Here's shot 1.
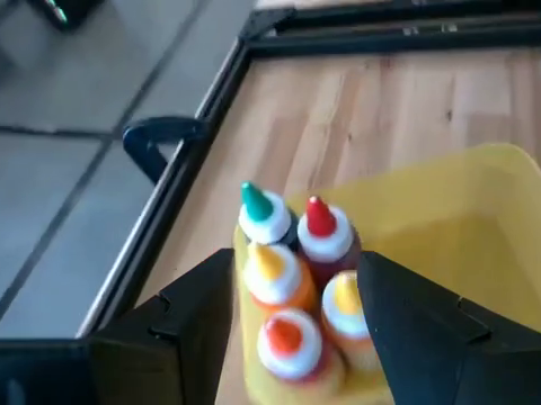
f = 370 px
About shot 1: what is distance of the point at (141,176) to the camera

170.8 centimetres

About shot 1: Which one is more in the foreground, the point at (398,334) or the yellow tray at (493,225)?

The point at (398,334)

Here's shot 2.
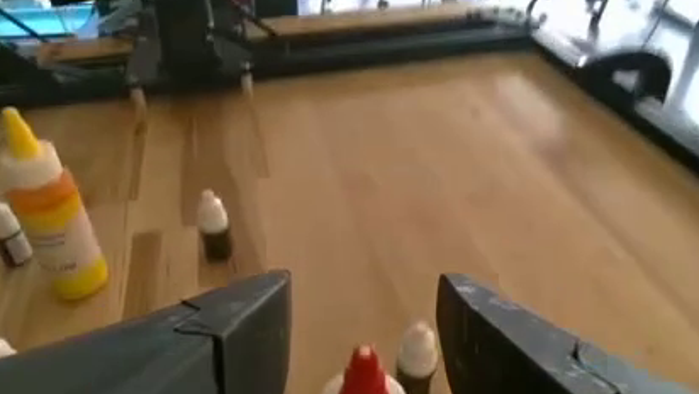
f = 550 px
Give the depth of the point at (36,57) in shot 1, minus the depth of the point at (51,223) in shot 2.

256.7 centimetres

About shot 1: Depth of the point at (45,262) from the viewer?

157.2 centimetres

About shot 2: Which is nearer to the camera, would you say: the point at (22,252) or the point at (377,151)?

The point at (22,252)

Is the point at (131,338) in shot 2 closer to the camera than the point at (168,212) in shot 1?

Yep

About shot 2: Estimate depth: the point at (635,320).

31.3 centimetres

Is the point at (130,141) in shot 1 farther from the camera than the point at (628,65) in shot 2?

Nope

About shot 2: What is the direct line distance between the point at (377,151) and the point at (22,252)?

27.1 centimetres

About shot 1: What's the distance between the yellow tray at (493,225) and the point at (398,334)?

22.1 centimetres

